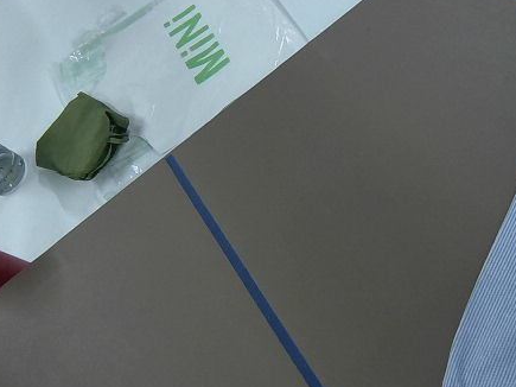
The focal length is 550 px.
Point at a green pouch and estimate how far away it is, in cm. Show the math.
Location: (78, 144)
Edges: (57, 171), (109, 108)
Apparent size = √((109 - 57)² + (171 - 108)²) = 82 px
True size ≈ 11.3 cm
Depth = focal length · true size / apparent size = 550 · 11.3 / 82 = 75.8 cm
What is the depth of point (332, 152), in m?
0.567
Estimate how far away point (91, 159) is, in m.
0.757
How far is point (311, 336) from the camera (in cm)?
49.4
